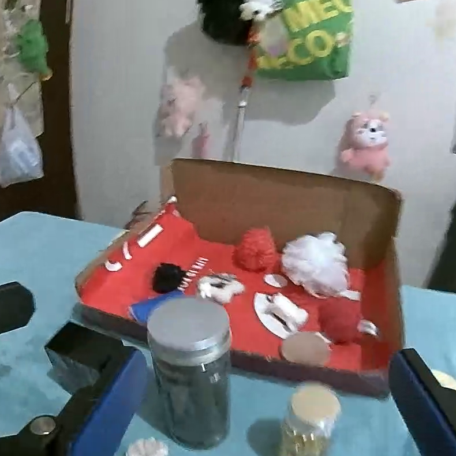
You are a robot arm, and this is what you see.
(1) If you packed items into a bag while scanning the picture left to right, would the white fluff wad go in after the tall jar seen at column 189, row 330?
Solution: yes
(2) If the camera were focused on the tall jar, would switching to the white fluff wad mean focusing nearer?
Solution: no
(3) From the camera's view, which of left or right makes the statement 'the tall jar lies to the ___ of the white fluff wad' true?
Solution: left
